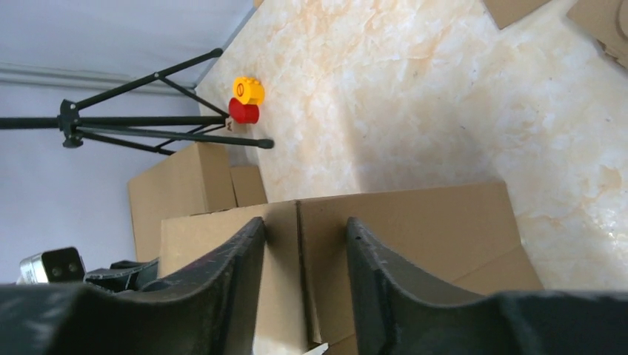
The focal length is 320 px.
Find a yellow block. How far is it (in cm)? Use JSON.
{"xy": [247, 86], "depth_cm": 57.1}
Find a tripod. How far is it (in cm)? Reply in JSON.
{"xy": [79, 127], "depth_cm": 48.8}
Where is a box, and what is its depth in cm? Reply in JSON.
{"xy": [190, 185], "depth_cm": 54.5}
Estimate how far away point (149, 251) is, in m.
0.622
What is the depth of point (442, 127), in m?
0.349
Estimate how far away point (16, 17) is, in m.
0.508
